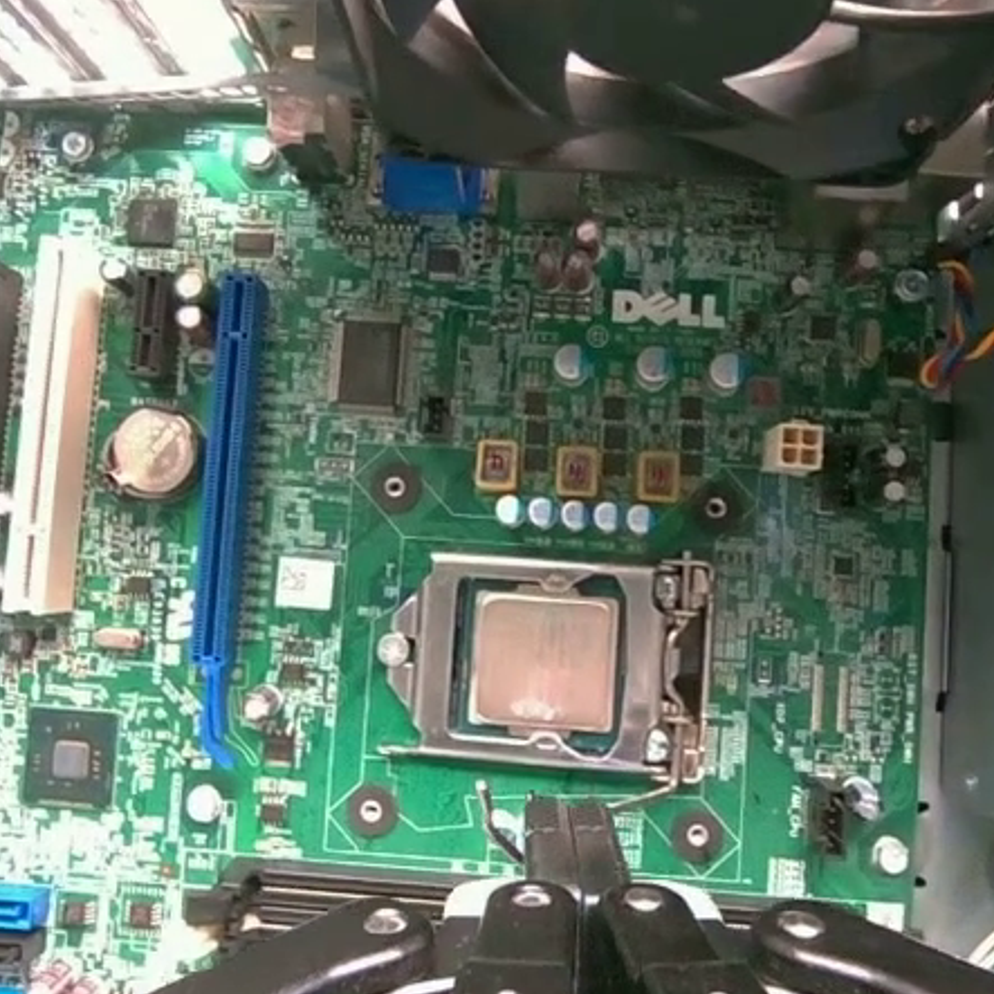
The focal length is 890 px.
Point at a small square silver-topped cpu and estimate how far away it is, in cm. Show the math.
Position in the image: (544, 647)
Edge pixels: (471, 657), (616, 664)
Apparent size = sqrt((616 - 471)^2 + (664 - 657)^2) = 145 px
Real size: about 3.3 cm
Distance = focal length * real size / apparent size = 890 * 3.3 / 145 = 20.3 cm
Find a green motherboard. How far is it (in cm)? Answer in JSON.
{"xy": [503, 449], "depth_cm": 20.2}
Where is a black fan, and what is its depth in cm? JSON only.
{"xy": [813, 19], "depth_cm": 11.3}
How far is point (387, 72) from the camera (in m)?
0.135
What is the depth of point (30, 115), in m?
0.216
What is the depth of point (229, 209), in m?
0.213
